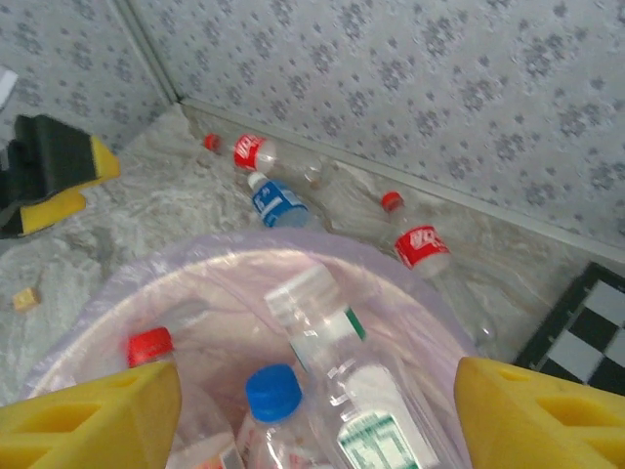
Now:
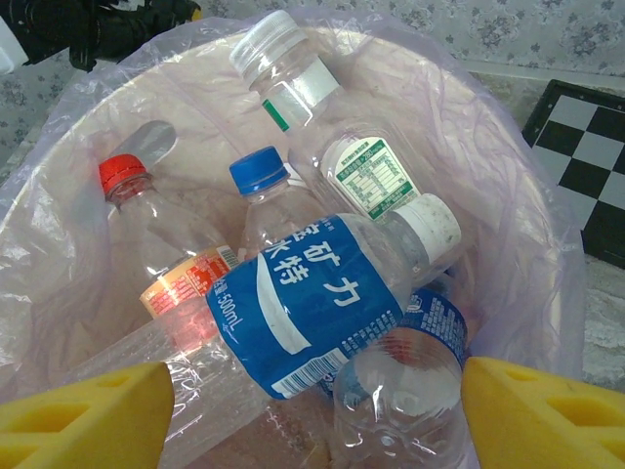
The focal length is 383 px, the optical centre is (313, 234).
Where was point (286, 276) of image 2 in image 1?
out of view
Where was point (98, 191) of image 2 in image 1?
[120, 366]
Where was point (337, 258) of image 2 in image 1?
out of view
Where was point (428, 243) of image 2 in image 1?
out of view
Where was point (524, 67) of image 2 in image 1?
[565, 231]
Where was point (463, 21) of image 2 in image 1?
[509, 177]
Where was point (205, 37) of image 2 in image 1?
[255, 247]
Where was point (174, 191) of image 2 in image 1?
[194, 349]
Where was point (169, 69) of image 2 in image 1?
[214, 267]
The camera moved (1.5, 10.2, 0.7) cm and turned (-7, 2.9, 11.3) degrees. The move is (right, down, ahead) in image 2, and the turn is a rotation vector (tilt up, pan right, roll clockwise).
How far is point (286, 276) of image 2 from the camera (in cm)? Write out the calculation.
Match in image 1: out of view, so can't triangulate
Estimated depth ≈ 15.0 cm
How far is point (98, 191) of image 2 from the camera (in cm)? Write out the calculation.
Match in image 1: (120, 366)
Lens distortion: small
Without the rotation = (120, 366) rotated by (7, -2.9, -11.3) degrees = (128, 354)
Parallax in y = 354 − 191 = 163 px
Pixels from centre = 354 − 234 = 120 px
Depth = (focal length × move down − pixels from centre × move ahead) / parallax = (383 × 10.2 − 120 × 0.7) / 163 = (3906.6 − 84) / 163 = 3822.6 / 163 = 23.5 cm
